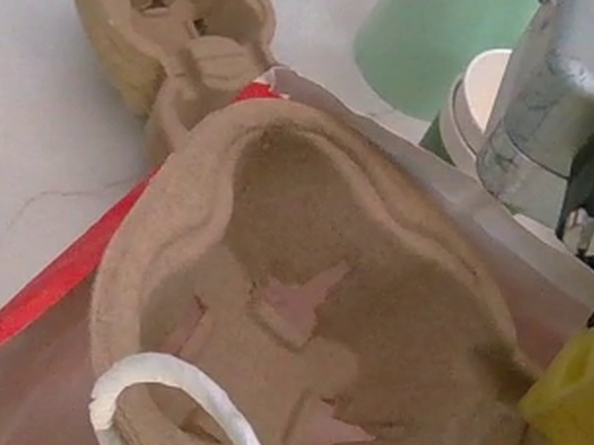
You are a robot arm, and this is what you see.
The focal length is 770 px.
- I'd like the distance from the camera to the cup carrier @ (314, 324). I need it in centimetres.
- 21.2 cm.
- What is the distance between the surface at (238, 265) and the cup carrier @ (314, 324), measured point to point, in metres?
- 0.027 m.
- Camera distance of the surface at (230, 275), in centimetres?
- 20.9 cm.
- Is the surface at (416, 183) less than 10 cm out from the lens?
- No.
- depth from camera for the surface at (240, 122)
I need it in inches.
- 7.0 in.
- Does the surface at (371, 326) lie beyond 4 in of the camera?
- Yes.
